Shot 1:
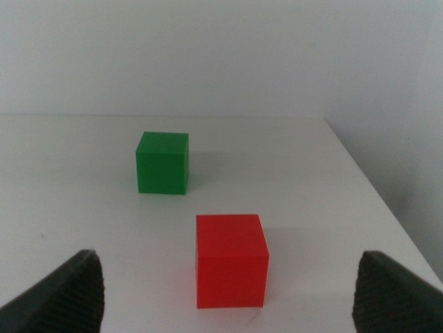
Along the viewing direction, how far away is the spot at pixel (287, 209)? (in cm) 43.0 cm
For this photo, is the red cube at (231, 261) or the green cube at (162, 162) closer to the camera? The red cube
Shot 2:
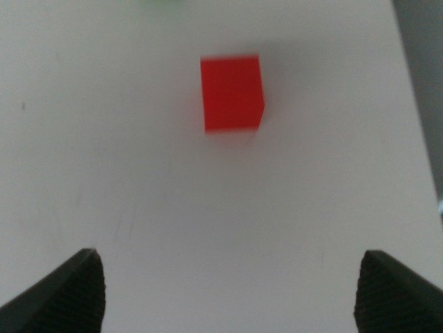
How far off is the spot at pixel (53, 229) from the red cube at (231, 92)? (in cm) 19.0 cm
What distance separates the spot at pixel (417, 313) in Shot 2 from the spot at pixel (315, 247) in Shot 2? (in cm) 26.6 cm
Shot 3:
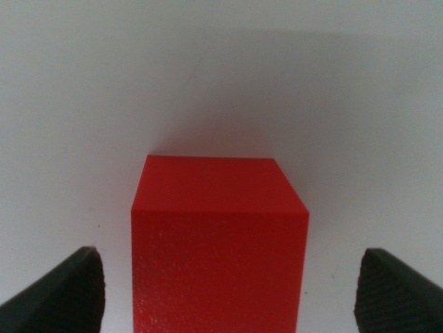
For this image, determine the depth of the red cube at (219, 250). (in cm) 11.2 cm
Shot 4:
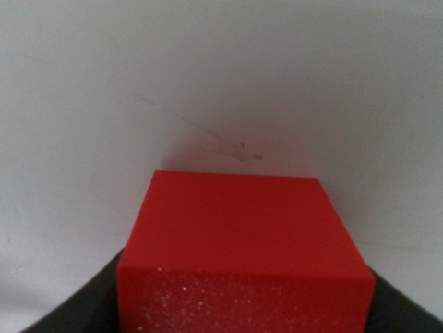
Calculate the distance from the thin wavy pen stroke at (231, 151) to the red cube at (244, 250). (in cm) 3.7 cm
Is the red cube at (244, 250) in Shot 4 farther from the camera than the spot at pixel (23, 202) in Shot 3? No
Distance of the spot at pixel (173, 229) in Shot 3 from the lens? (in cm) 10.9 cm
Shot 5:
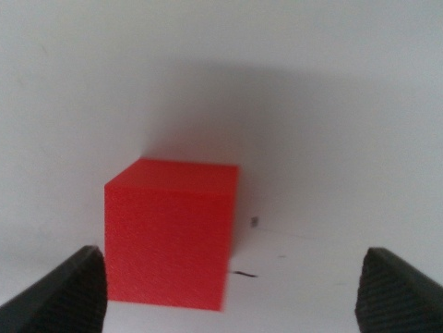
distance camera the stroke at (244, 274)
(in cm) 20.6 cm
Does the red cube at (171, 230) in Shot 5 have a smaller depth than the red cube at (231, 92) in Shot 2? Yes
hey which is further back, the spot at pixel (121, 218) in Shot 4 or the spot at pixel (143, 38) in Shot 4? The spot at pixel (121, 218) in Shot 4
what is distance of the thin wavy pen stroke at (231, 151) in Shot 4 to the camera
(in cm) 11.5 cm
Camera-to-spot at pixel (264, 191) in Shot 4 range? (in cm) 10.9 cm
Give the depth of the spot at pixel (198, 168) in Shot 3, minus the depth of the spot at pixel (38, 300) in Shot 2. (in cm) 6.0 cm
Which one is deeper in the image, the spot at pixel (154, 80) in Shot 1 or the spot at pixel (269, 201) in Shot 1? The spot at pixel (154, 80) in Shot 1
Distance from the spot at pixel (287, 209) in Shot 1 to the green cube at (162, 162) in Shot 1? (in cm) 13.7 cm
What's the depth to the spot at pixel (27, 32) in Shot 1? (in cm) 56.1 cm
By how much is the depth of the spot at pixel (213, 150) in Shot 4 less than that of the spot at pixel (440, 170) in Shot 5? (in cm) 7.3 cm
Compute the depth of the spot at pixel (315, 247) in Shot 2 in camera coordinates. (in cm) 35.1 cm
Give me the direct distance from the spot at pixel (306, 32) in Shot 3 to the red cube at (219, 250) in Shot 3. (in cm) 8.4 cm
